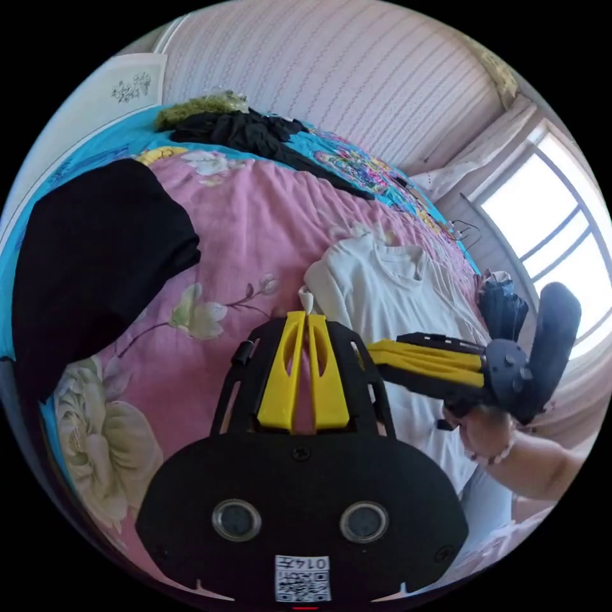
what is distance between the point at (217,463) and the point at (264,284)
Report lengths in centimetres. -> about 21.1 cm
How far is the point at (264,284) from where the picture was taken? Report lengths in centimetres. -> about 23.2 cm
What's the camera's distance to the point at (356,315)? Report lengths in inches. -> about 10.5 in
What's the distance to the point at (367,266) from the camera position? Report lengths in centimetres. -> about 31.5 cm
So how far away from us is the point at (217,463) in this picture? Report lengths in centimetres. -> about 4.0 cm
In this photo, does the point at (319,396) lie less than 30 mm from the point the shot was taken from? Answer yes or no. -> no
